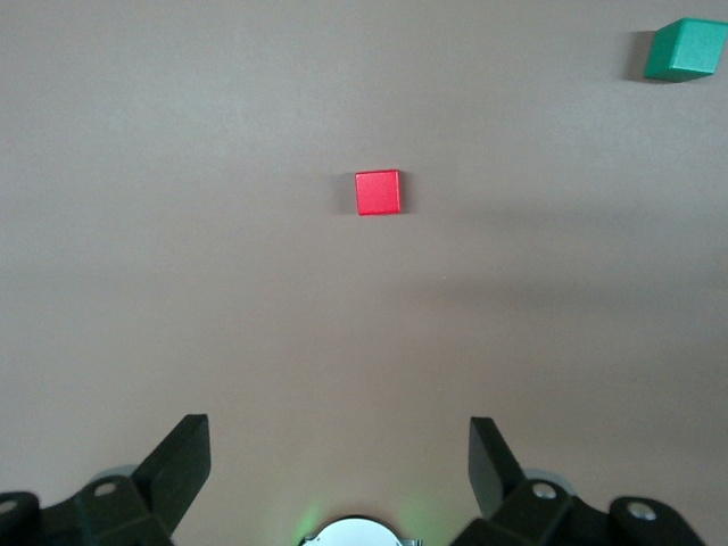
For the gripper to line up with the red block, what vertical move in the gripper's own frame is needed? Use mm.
up: 136 mm
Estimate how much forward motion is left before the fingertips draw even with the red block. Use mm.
358 mm
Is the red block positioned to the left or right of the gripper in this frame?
right
